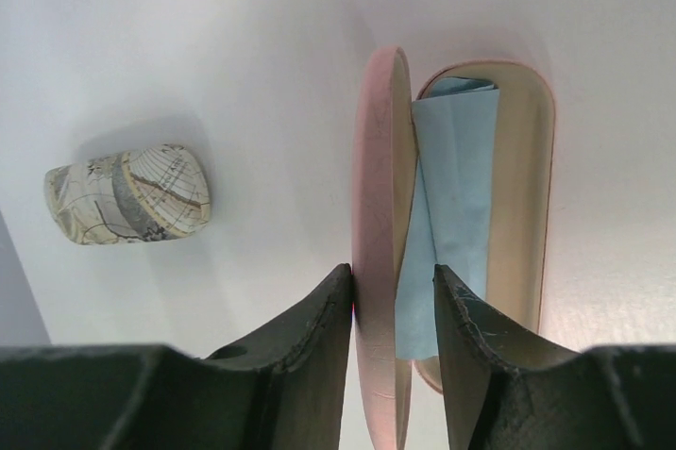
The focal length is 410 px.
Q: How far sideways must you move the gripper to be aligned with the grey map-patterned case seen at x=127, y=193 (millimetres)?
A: 165 millimetres left
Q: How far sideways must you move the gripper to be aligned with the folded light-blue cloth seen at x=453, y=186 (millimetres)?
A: 26 millimetres right
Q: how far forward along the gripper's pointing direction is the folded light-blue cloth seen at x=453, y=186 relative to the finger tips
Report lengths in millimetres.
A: About 46 millimetres
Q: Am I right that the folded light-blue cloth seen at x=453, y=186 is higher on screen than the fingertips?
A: Yes
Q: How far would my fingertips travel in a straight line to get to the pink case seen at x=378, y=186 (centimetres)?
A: About 3.8 centimetres
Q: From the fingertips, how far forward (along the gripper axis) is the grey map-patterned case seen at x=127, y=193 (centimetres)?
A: About 9.4 centimetres
